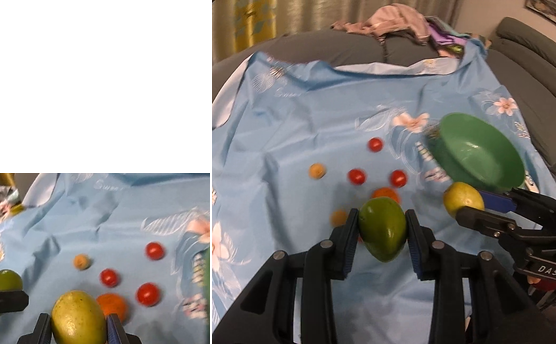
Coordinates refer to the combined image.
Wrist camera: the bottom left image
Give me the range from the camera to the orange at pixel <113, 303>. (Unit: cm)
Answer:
~21.7 cm
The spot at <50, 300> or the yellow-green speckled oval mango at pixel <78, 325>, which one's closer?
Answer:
The yellow-green speckled oval mango at pixel <78, 325>
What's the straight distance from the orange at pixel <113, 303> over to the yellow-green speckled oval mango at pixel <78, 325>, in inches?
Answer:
~4.7 in
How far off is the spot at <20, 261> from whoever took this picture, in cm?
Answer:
~37.4 cm
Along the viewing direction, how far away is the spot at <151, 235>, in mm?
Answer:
~326 mm
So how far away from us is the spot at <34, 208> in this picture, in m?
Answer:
~0.632 m
